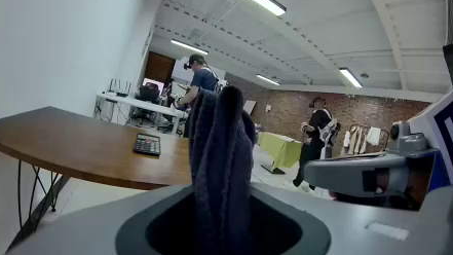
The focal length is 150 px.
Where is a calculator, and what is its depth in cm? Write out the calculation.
Position in the image: (147, 144)
Edges: (134, 142), (161, 146)
Apparent span = √((161 − 134)² + (146 − 142)²) = 27 px
Real span ≈ 11.5 cm
Distance = focal length × real span ÷ apparent span = 150 × 11.5 ÷ 27 = 63.9 cm
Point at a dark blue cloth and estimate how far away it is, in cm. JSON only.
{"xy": [222, 177], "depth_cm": 8.4}
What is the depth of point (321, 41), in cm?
258.6
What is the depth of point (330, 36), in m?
2.315
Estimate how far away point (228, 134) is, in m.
0.093
